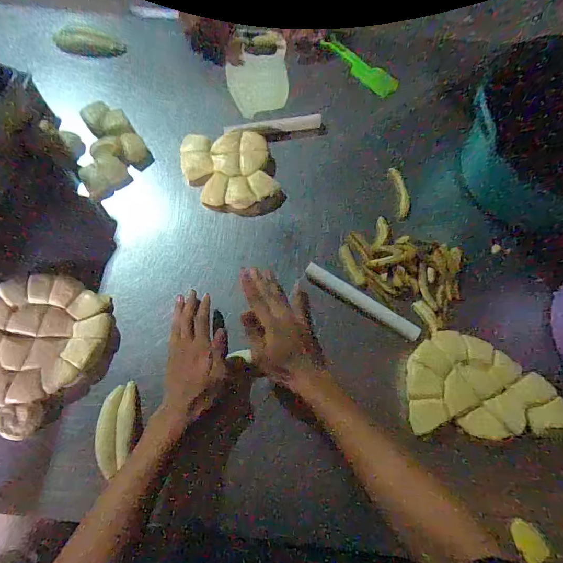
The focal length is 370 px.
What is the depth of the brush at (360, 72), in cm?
69.5
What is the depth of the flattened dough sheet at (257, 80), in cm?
70.8
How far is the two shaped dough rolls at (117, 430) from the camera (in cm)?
49.7
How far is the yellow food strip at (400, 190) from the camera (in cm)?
61.8
